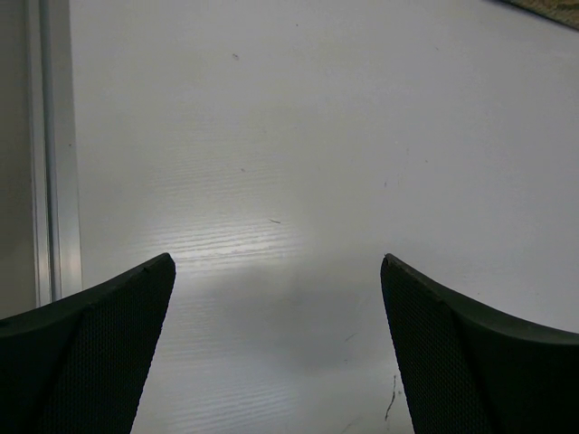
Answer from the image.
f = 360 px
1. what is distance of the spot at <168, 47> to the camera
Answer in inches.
13.2
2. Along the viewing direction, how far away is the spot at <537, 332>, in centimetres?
7.0
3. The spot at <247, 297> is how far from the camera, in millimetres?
316
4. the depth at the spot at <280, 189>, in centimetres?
33.2
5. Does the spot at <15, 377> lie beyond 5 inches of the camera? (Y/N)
N
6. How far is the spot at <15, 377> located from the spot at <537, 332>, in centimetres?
9.9
